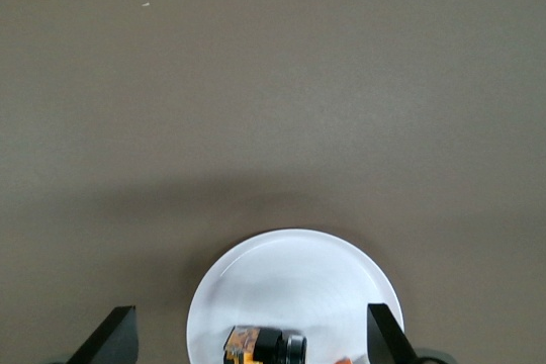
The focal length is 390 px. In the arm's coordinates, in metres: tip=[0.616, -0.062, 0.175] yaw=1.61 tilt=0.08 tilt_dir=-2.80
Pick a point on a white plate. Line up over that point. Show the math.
White plate: at (305, 281)
Where the gripper would land: (268, 232)
Gap right in the image: about 0.032 m
Gap up in the image: about -0.045 m
Image right, in the arm's axes = (cos(yaw), sin(yaw)) = (cos(1.61), sin(1.61)) = (-0.039, 0.999)
Image up, in the arm's axes = (-sin(yaw), cos(yaw)) = (-0.999, -0.039)
Move = gap right * image right + gap up * image up = 0.032 * (-0.039, 0.999) + (-0.045) * (-0.999, -0.039) = (0.044, 0.034) m
New position = tip + move = (0.616, -0.062) + (0.044, 0.034) = (0.660, -0.028) m
Length of the move = sqrt(0.044^2 + 0.034^2) = 0.056 m
Lined up to begin with (within 0.02 m)? 0.056 >= 0.02, so no
